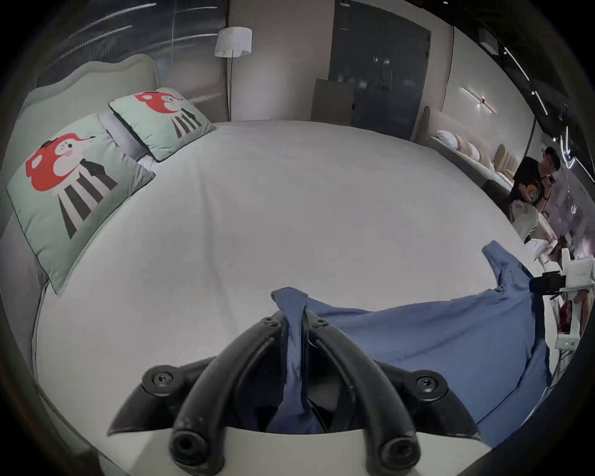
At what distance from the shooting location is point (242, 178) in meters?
0.36

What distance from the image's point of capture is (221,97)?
5.216 feet

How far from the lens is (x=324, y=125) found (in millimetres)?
839

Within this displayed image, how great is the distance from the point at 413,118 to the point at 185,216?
3151 mm

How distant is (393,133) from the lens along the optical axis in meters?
2.16

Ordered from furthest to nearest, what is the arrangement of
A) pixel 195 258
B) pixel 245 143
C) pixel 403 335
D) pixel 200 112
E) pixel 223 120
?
pixel 223 120 → pixel 200 112 → pixel 245 143 → pixel 195 258 → pixel 403 335

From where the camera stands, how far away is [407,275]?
213 mm

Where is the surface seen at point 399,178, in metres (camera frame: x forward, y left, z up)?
(0.428, -0.289, 0.169)

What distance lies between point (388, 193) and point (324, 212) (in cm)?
18.5

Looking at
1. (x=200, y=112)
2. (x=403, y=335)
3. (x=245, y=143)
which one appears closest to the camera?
(x=403, y=335)

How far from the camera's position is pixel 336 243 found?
0.25 metres

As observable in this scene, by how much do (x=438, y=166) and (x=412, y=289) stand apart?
2.588 ft

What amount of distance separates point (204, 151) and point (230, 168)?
0.708 feet

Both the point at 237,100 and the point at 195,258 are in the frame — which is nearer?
the point at 195,258

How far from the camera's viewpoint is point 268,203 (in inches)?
11.81

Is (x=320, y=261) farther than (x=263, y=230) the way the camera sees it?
No

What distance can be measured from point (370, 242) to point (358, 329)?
0.468 ft

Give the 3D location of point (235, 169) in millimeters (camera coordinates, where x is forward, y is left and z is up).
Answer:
(394, 152, 168)

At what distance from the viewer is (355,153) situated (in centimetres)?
52.5

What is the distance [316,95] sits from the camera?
1290mm

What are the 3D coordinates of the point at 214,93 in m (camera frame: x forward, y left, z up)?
(1.433, 0.960, 1.664)

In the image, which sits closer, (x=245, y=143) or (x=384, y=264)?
(x=384, y=264)

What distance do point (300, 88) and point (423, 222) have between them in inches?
94.57
